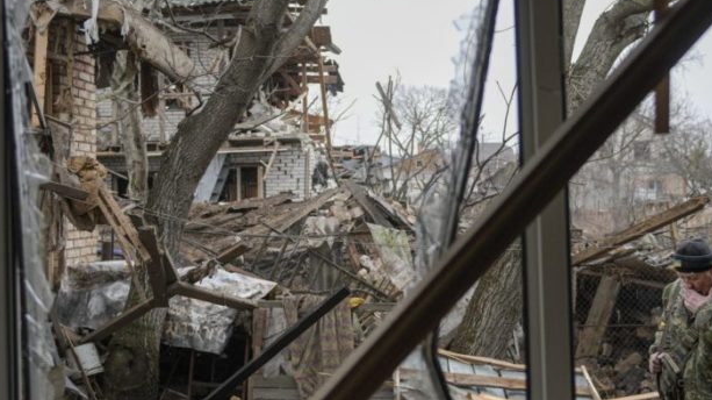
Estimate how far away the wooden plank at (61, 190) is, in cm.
376.8
